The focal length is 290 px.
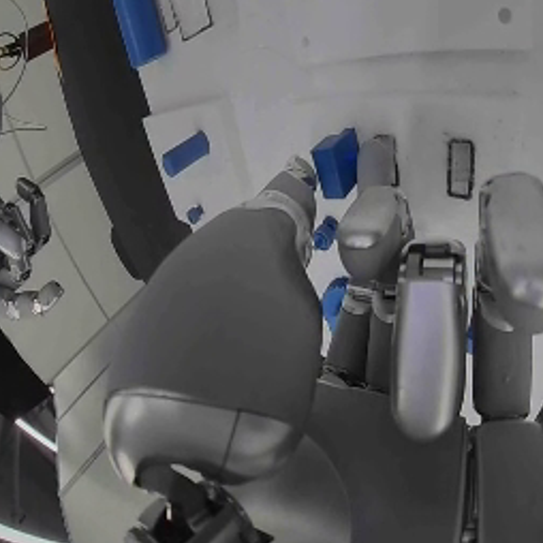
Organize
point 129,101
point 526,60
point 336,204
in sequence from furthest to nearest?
point 129,101 > point 336,204 > point 526,60

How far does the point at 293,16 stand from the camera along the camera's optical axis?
0.395 ft

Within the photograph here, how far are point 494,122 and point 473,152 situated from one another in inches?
0.55

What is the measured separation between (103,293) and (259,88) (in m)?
1.962

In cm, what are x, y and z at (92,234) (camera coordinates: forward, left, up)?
(156.0, 106.0, 14.3)

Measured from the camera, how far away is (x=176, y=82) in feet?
0.764

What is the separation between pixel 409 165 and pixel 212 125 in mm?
147

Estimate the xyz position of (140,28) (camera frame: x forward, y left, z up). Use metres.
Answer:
(0.189, 0.112, 0.149)

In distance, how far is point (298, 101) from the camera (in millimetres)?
152

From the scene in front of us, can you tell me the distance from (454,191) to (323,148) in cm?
6.2

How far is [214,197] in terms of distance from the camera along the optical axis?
257 millimetres

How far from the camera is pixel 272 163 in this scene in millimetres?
197

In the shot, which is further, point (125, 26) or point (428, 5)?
point (125, 26)

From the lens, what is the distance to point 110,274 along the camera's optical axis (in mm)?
1764

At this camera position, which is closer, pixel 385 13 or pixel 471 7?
pixel 471 7

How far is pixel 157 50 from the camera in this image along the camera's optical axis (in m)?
0.206

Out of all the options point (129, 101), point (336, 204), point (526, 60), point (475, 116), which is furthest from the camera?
point (129, 101)

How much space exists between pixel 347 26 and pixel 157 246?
21.56 inches

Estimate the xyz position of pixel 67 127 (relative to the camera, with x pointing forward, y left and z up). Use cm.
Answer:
(117.5, 102.3, 51.5)

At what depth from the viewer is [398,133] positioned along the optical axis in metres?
0.118

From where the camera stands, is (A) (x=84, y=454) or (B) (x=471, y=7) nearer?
(B) (x=471, y=7)

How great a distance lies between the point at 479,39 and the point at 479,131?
0.031m

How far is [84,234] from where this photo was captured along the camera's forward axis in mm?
1511
